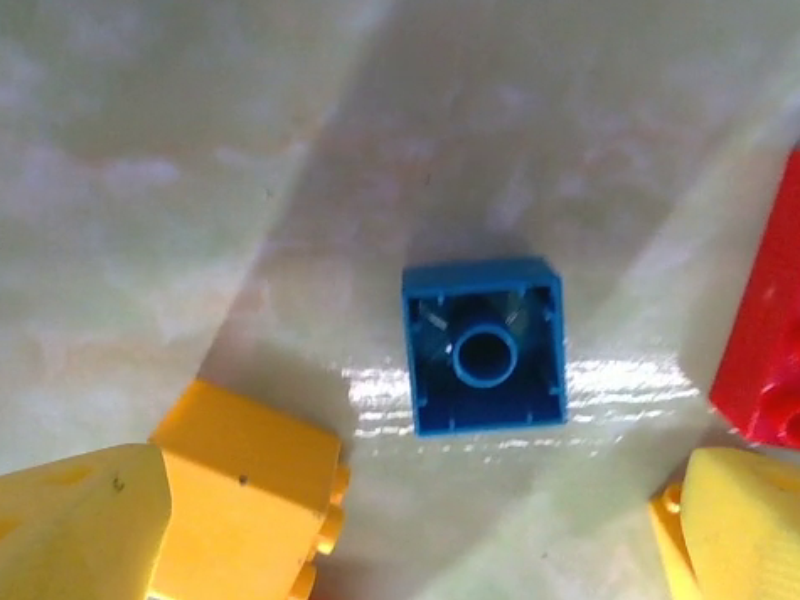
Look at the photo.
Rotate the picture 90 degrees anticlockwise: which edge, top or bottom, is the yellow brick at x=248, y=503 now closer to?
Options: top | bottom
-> bottom
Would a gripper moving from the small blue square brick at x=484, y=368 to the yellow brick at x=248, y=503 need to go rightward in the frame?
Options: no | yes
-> no
